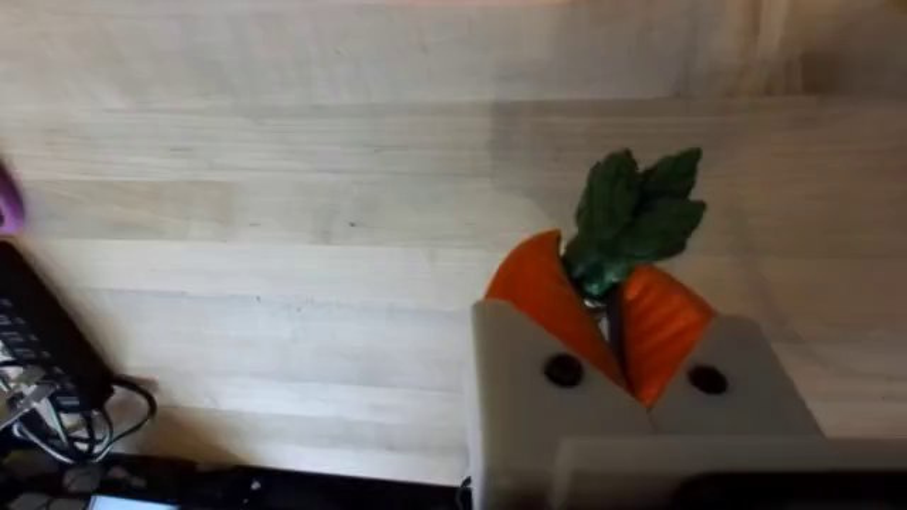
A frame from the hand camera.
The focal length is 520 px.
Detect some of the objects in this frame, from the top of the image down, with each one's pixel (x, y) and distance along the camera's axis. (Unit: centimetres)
black power strip: [36, 329]; 37.8 cm
black cable: [65, 446]; 47.2 cm

